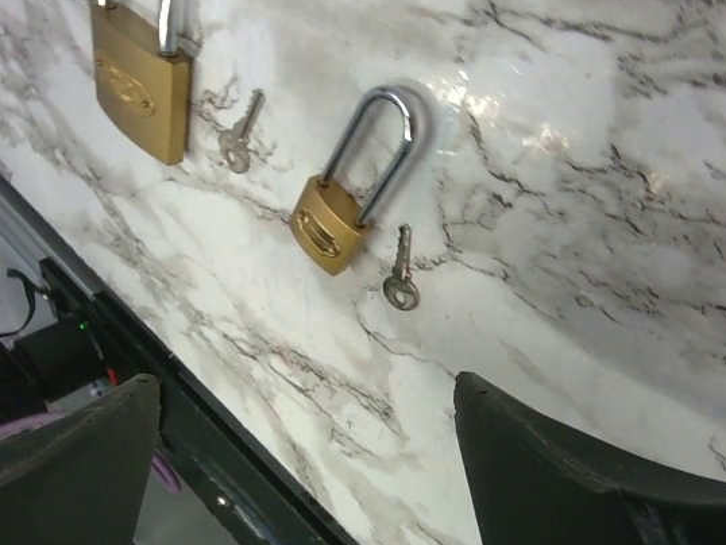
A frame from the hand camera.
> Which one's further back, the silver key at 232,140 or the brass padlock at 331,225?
The silver key is more distant.
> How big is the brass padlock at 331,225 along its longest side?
7.0 centimetres, roughly.
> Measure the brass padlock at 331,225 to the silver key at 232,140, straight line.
Roughly 7.2 centimetres.
